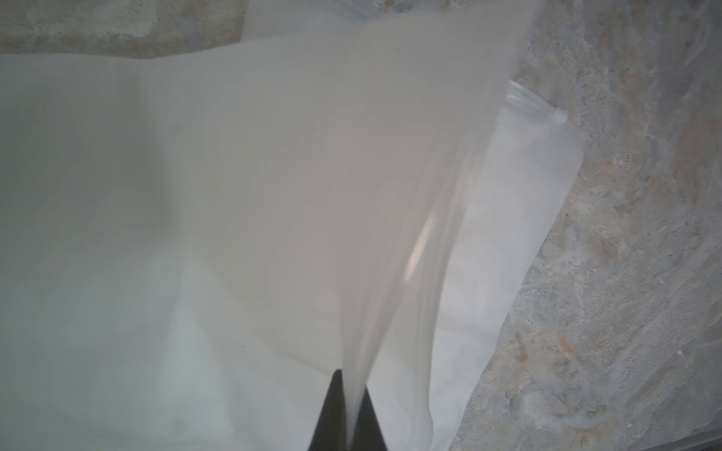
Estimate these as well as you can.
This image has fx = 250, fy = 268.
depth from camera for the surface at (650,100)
7.6in.
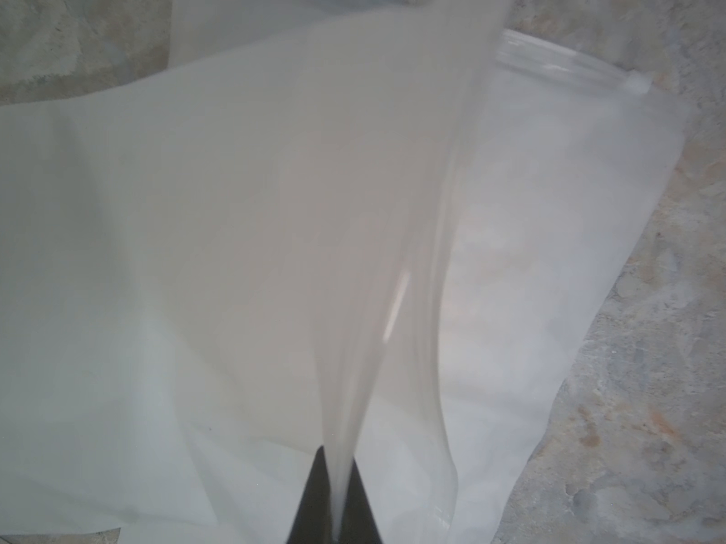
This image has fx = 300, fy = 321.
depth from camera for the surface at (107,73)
5.7in.
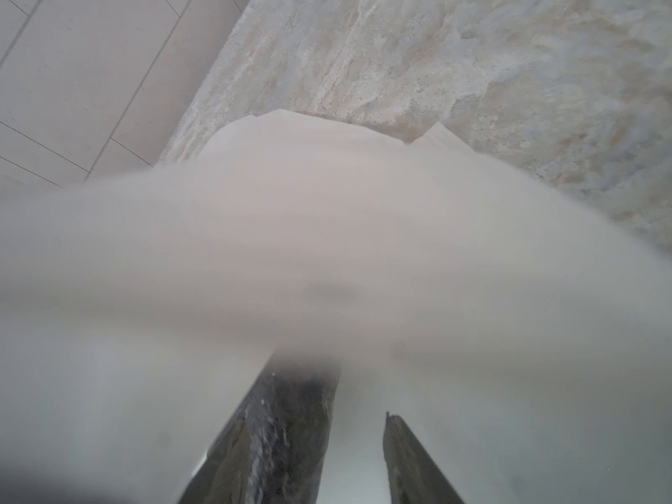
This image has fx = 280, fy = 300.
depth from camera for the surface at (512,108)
8.1in.
